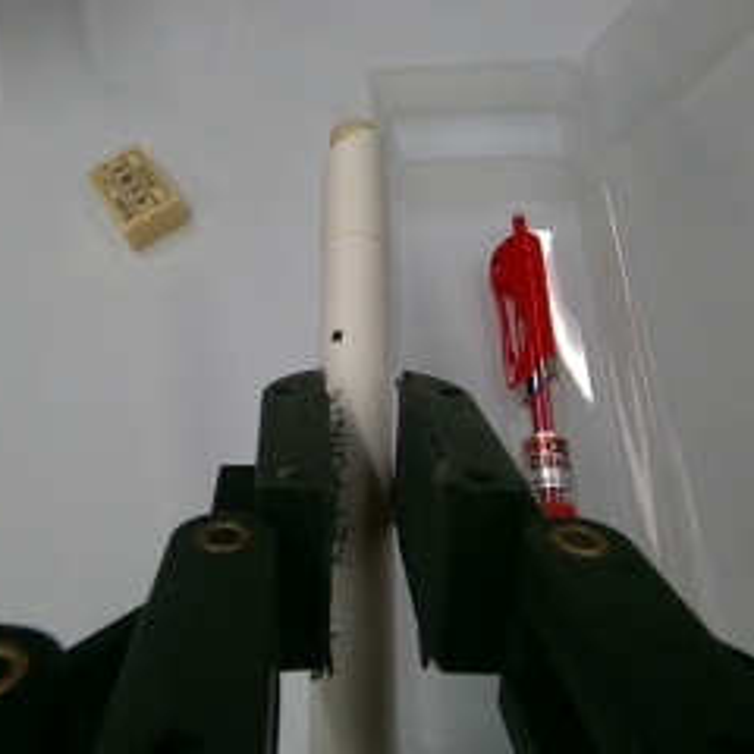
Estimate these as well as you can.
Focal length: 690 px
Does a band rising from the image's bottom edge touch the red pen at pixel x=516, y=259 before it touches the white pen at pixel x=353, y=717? No
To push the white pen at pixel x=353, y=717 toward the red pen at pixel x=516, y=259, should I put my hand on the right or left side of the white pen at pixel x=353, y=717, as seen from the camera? Left
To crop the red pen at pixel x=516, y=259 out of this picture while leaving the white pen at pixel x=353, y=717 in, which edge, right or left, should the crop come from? Right
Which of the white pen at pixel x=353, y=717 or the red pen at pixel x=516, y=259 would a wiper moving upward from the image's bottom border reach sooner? The white pen
